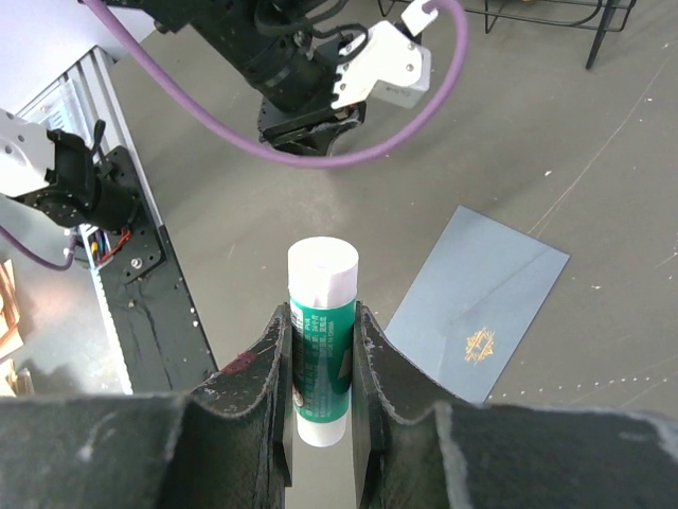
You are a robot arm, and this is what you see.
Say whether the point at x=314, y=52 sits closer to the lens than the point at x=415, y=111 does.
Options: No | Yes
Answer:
Yes
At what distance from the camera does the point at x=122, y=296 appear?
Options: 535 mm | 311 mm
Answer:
535 mm
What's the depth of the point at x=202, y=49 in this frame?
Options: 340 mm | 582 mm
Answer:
582 mm
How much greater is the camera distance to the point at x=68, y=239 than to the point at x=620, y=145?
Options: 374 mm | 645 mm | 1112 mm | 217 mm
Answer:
217 mm
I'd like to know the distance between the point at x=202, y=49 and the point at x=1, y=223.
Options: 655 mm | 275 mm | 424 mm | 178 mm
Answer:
424 mm
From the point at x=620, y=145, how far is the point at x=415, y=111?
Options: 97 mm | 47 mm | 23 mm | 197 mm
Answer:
197 mm
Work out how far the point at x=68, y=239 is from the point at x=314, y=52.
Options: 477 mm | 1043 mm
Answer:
477 mm
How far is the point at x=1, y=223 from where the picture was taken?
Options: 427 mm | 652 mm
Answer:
652 mm
